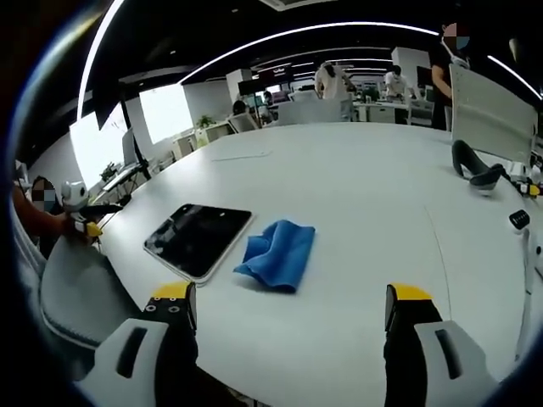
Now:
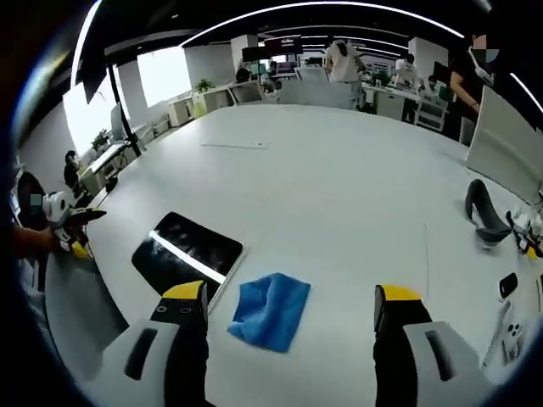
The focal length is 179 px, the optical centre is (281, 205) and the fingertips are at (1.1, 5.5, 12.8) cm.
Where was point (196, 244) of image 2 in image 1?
[208, 220]
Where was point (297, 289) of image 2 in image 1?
[302, 231]
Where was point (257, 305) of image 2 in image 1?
[264, 250]
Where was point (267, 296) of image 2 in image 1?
[273, 236]
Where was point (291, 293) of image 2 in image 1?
[296, 235]
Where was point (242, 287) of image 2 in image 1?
[249, 239]
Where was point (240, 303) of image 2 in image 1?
[247, 251]
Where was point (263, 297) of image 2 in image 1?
[269, 243]
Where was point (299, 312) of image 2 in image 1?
[305, 252]
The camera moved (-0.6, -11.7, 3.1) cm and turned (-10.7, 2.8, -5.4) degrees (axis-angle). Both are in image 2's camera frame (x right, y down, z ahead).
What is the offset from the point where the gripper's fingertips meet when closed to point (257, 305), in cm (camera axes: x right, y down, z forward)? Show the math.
Match in image 1: (264, 250)
Lens distortion: too large to triangulate
Depth: about 20.6 cm
Right of the camera: about -3.2 cm
Down from the camera: about 13.1 cm
From the fingertips = (right, down, depth) - fingertips = (-3.2, 13.1, 20.6) - (1.1, 5.5, 12.8) = (-4.3, 7.6, 7.8) cm
Between the fingers? no
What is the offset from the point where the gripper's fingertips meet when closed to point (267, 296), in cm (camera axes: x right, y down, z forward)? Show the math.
Match in image 1: (273, 236)
Lens distortion: too large to triangulate
Depth: about 20.3 cm
Right of the camera: about -1.8 cm
Down from the camera: about 11.4 cm
From the fingertips = (right, down, depth) - fingertips = (-1.8, 11.4, 20.3) - (1.1, 5.5, 12.8) = (-2.9, 5.9, 7.5) cm
Between the fingers? no
